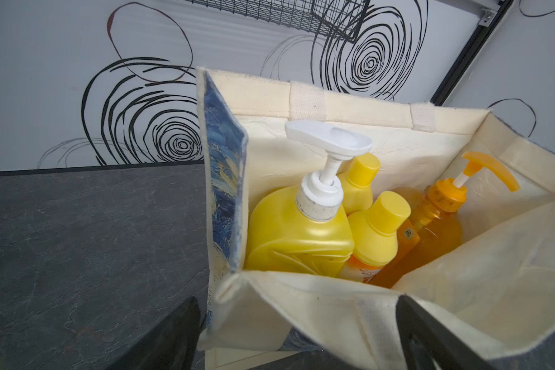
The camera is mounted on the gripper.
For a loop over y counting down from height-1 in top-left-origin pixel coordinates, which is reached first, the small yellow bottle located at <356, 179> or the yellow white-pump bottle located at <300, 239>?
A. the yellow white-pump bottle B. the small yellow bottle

A.

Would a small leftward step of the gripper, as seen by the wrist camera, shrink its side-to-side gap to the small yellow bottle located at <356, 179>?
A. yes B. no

B.

